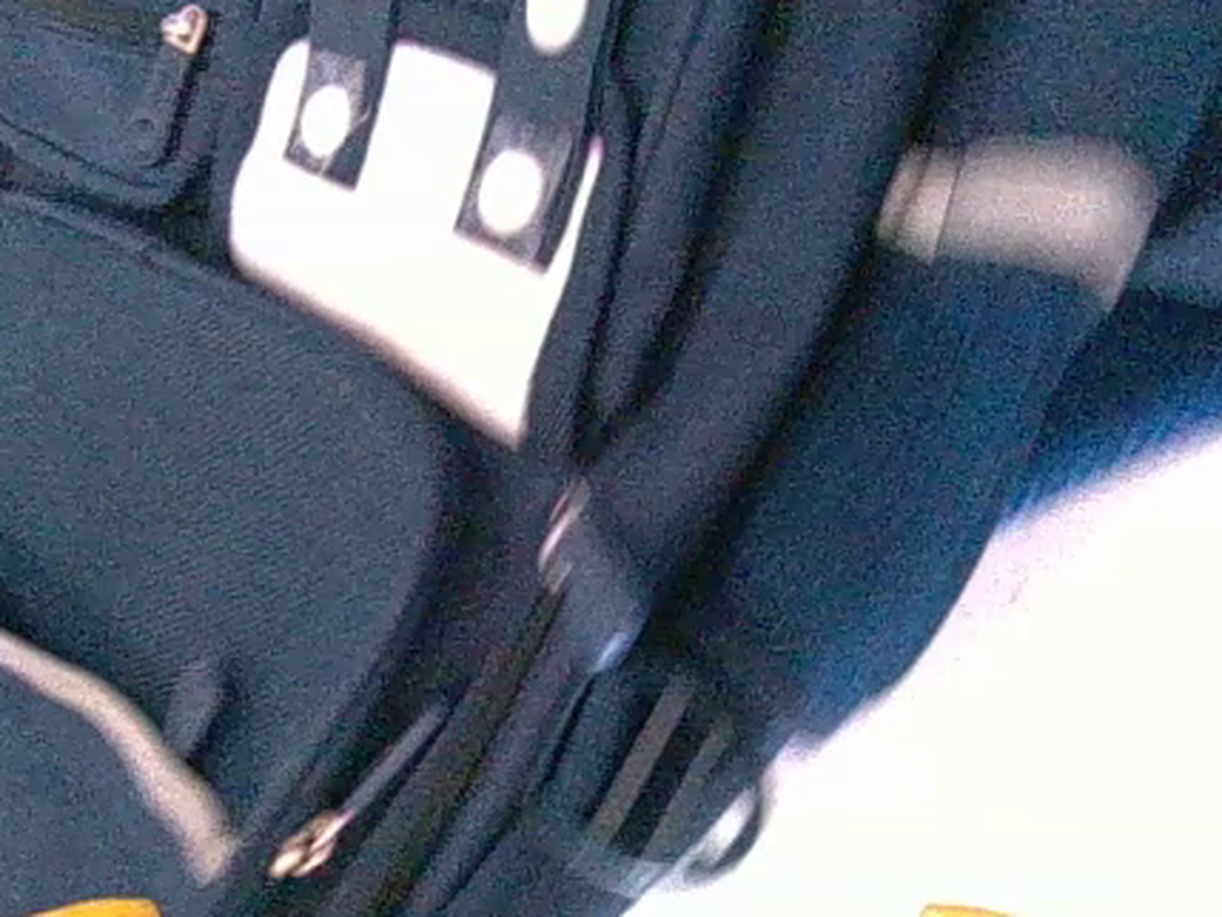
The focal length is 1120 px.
To grab the grey strip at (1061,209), should the gripper move toward the right or left side of the image? -> Right.
Cropping away the half of the image without the part of the bag at (294,650), which half would be kept, left or right? -> Left.
Before grasping, the arm should get the bag at (294,650) into the image centre. Should the camera yaw right or left? -> Left.
